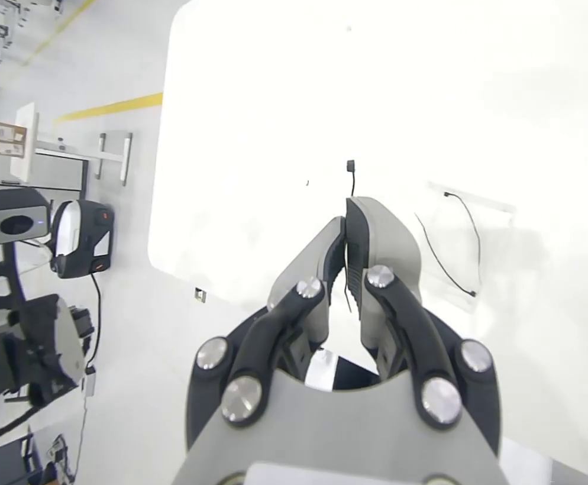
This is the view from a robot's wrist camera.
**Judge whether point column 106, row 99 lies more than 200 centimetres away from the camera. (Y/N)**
Y

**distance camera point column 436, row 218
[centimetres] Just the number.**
24.7

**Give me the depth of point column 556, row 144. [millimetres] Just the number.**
173

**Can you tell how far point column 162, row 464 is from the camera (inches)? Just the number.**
88.8

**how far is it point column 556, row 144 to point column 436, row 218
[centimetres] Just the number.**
11.7

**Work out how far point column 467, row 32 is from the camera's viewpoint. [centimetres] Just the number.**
21.1

